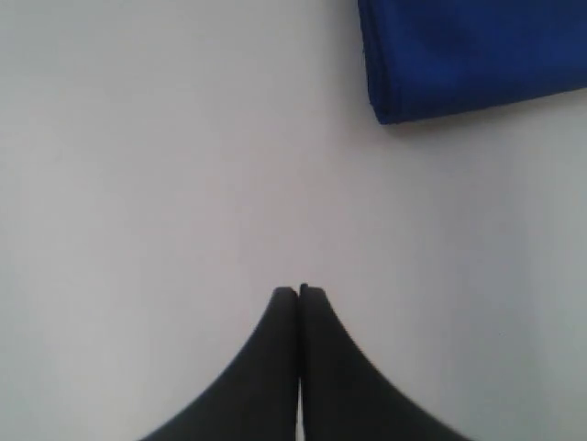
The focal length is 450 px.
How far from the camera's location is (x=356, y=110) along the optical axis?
26.3 cm

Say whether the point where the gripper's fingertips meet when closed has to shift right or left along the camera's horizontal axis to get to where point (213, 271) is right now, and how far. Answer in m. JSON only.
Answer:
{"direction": "left", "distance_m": 0.047}

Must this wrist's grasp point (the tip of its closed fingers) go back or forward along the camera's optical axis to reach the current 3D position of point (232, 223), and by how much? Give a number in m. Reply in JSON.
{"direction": "forward", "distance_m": 0.138}

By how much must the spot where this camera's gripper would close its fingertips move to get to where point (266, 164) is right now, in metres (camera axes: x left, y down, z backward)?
(0.016, -0.052, -0.138)

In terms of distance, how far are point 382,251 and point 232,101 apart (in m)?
0.12

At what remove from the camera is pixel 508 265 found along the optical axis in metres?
0.29

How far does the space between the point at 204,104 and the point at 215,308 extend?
0.12m

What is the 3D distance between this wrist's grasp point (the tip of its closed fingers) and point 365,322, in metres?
0.17

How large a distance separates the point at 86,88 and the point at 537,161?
0.27 meters

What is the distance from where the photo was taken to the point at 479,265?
0.940 ft

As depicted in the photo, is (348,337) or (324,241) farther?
(324,241)

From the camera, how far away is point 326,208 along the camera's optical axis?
266 mm

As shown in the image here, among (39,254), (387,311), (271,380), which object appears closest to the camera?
(271,380)

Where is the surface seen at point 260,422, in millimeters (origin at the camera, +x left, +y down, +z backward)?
(4, 30, -62)

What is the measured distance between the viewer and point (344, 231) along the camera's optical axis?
0.884 feet

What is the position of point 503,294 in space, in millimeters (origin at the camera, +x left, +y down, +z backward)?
(-136, 60, -291)

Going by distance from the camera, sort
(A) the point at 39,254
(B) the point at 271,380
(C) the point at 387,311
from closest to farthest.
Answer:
(B) the point at 271,380 < (A) the point at 39,254 < (C) the point at 387,311

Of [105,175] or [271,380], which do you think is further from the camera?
[105,175]

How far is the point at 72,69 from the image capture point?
23.6cm

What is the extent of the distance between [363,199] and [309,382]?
198 mm

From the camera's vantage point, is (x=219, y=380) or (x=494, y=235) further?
(x=494, y=235)

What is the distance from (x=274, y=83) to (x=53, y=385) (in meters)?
0.21

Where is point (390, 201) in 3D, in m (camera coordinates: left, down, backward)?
(-0.059, 0.001, -0.272)

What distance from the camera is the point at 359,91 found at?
0.861ft

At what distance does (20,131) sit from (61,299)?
9.1 cm

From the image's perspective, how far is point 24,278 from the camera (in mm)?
242

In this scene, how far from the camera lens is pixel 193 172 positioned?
0.25m
